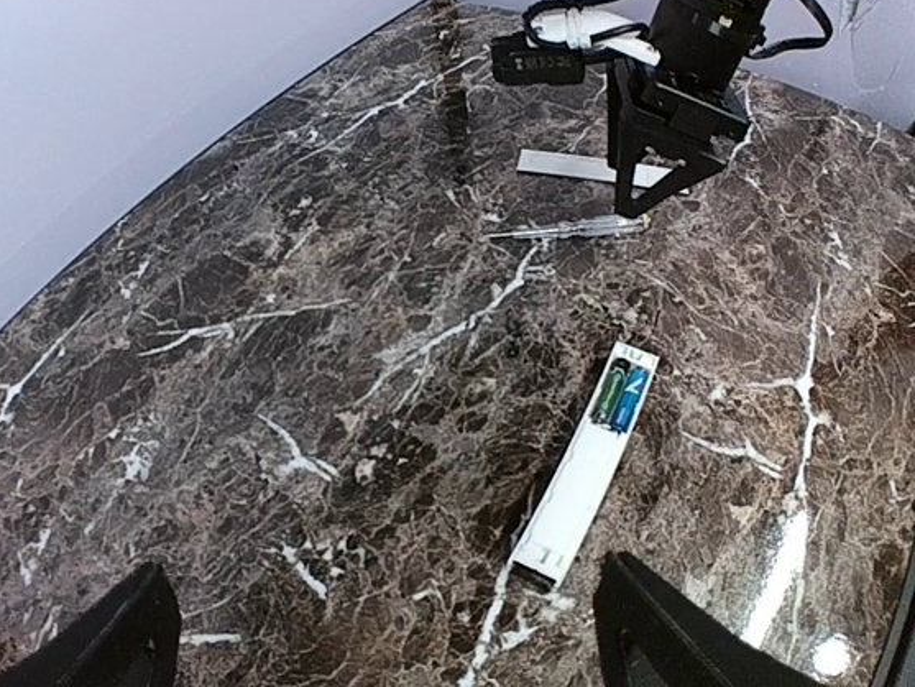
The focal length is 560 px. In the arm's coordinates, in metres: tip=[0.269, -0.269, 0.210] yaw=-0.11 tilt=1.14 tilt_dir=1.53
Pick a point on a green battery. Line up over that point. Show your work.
Green battery: at (613, 387)
Spot straight below the gripper: (446, 661)
Gap right in the picture ≈ 0.107 m
Gap up in the picture ≈ 0.139 m
Picture right, in the arm's axes = (cos(yaw), sin(yaw)) = (cos(-0.11), sin(-0.11)) = (0.994, -0.110)
Picture up, in the arm's axes = (-sin(yaw), cos(yaw)) = (0.110, 0.994)
Move = gap right · picture right + gap up · picture up = 0.107 · (0.994, -0.110) + 0.139 · (0.110, 0.994) = (0.122, 0.126) m
New position = tip + move = (0.269, -0.269) + (0.122, 0.126) = (0.391, -0.143) m
Distance to move = √(0.122² + 0.126²) = 0.175 m
Already lined up (within 0.02 m)? 0.175 ≥ 0.02, so no
